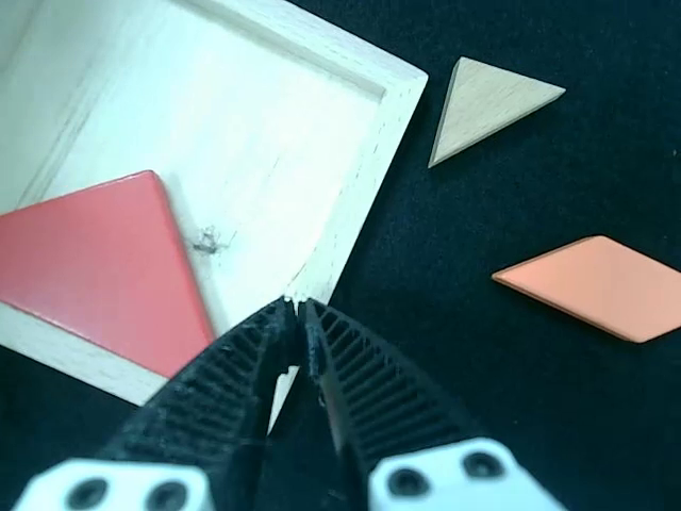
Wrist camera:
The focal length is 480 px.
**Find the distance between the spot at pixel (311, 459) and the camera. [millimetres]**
about 148 millimetres

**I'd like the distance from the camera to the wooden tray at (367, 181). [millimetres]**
about 152 millimetres

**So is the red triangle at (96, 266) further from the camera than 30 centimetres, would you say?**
no

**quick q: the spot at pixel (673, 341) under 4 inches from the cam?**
no

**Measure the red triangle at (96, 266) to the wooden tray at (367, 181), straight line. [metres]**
about 0.086 metres

